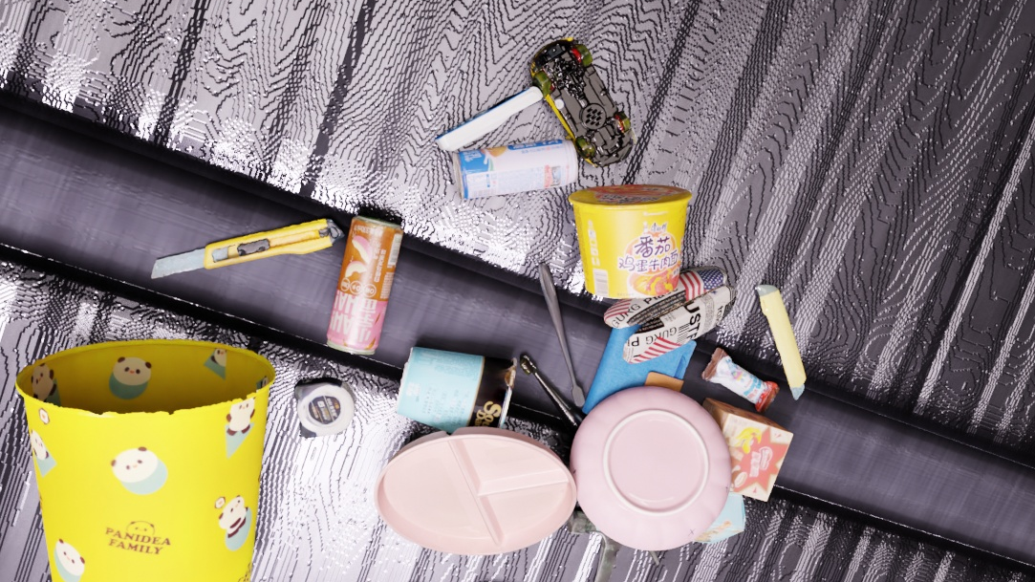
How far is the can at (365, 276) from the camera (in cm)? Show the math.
Endpoints: (378, 220), (350, 352)
Physical size ≈ 15.0 cm
Size in the image = √((378 - 350)² + (352 - 220)²) = 135 px
Focal length ≈ 880 px
Depth = focal length · physical size / size in the image = 880 · 15.0 / 135 = 97.8 cm
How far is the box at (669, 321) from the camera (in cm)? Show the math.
Endpoints: (624, 348), (734, 294)
Physical size ≈ 14.6 cm
Size in the image = √((734 - 624)² + (348 - 294)²) = 123 px
Depth = focal length · physical size / size in the image = 880 · 14.6 / 123 = 104.5 cm
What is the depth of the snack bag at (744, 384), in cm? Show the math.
Endpoints: (709, 361), (773, 400)
Physical size ≈ 9.5 cm
Size in the image = √((773 - 709)² + (400 - 361)²) = 75 px
Depth = focal length · physical size / size in the image = 880 · 9.5 / 75 = 111.5 cm
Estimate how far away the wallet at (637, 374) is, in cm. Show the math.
Endpoints: (619, 328), (586, 414)
Physical size ≈ 11.3 cm
Size in the image = √((619 - 586)² + (414 - 328)²) = 92 px
Depth = focal length · physical size / size in the image = 880 · 11.3 / 92 = 108.1 cm
